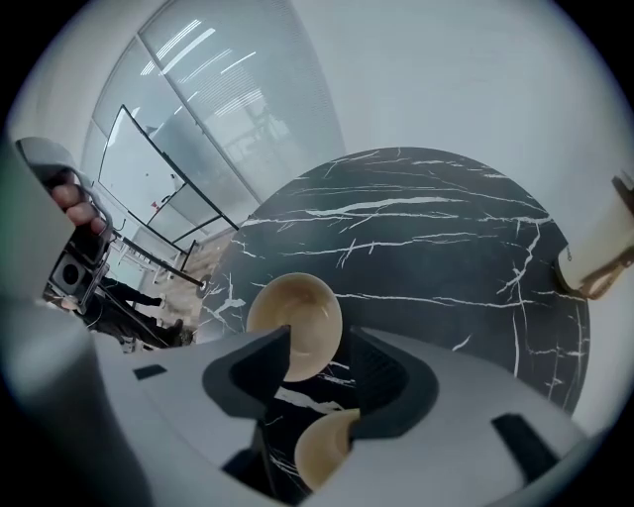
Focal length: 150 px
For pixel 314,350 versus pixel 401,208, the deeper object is pixel 401,208.
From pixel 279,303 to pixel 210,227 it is 91.6 inches.
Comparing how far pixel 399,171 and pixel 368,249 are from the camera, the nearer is pixel 368,249.
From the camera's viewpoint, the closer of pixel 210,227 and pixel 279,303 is pixel 279,303.
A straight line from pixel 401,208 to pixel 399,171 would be 4.9 inches long.
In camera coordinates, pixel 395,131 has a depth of 33.7 inches.
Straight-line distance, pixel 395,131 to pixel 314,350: 53.7 inches.
